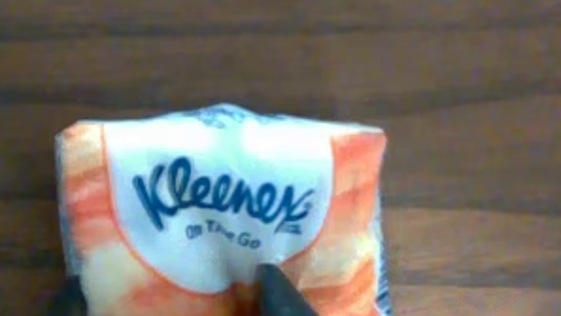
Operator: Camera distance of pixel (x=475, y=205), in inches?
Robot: 5.3 in
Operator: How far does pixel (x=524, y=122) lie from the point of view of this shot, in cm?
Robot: 13.8 cm
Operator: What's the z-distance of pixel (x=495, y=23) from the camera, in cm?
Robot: 13.7 cm
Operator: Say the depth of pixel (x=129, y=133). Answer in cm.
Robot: 8.6 cm
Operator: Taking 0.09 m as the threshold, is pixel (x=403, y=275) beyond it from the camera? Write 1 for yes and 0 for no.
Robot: 1
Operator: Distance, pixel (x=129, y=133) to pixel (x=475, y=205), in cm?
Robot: 7.8 cm
